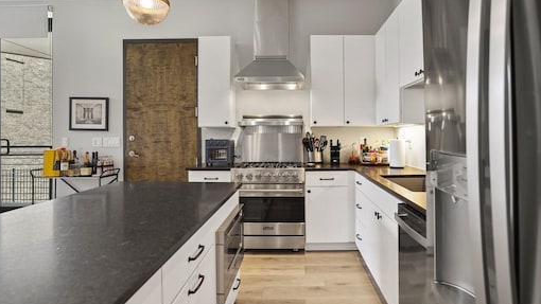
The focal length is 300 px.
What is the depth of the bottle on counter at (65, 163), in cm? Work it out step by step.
Edges: (65, 147), (65, 175)
True span ≈ 32.5 cm
Span in pixels = 175 − 147 = 28 px
Depth = focal length × true span ÷ span in pixels = 300 × 32.5 ÷ 28 = 348.2 cm
